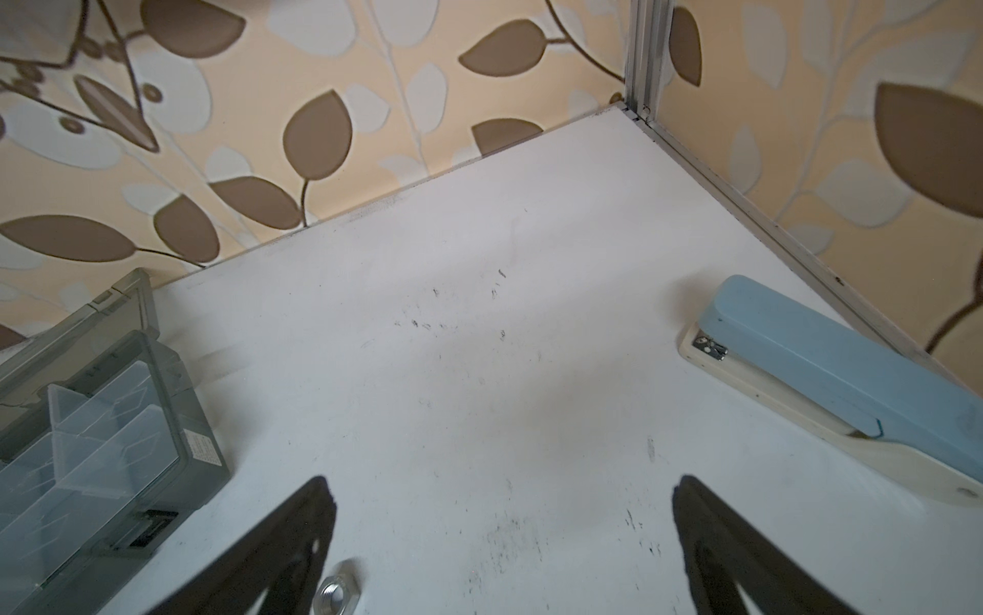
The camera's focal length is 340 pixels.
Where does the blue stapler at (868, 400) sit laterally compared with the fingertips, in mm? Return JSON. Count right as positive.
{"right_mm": 195}
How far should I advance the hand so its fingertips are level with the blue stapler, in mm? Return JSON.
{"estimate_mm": 81}
